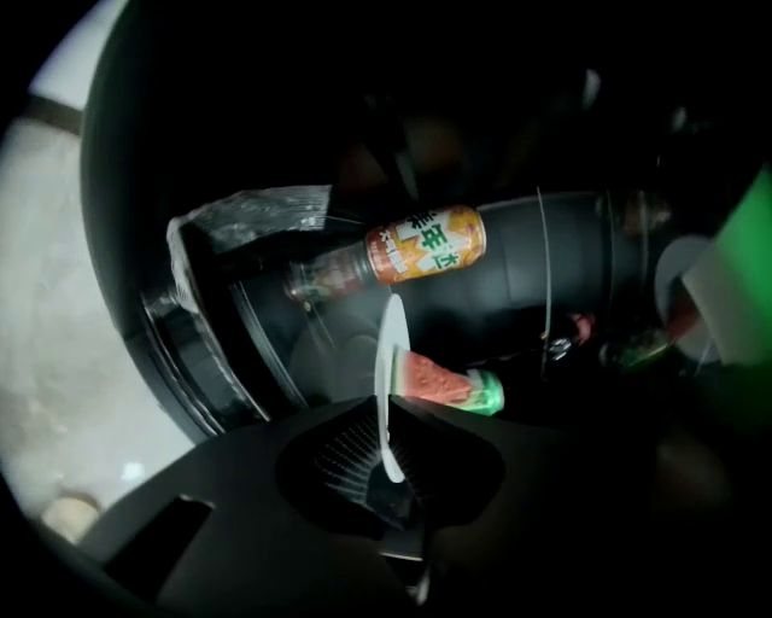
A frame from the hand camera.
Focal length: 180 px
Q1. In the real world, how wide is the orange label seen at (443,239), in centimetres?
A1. 5.8cm.

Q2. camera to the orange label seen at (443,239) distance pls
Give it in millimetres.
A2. 156mm.

